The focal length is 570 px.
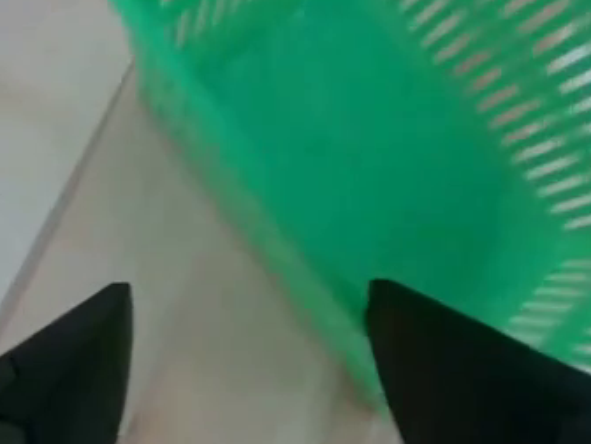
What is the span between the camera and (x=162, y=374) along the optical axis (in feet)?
0.53

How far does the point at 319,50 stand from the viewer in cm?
20.3

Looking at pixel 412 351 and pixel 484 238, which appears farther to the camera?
pixel 484 238

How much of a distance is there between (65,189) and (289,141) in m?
0.07

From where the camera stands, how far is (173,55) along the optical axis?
119 millimetres

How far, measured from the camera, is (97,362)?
77 mm

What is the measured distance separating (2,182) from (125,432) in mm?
79

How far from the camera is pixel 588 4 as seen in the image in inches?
6.71

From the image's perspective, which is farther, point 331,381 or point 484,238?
point 484,238

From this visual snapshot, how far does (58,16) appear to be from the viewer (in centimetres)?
16.7

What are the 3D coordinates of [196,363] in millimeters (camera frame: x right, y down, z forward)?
(-30, 42, 167)

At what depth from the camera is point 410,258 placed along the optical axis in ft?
0.67

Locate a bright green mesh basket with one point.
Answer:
[421, 117]

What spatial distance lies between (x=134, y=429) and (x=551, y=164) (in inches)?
6.28

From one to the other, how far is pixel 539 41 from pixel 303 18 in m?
0.07

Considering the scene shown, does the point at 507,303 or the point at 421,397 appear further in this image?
the point at 507,303

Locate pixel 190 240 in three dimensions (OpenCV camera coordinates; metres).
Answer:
(-0.032, 0.006, 0.173)

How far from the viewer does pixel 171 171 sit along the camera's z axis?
0.570 ft
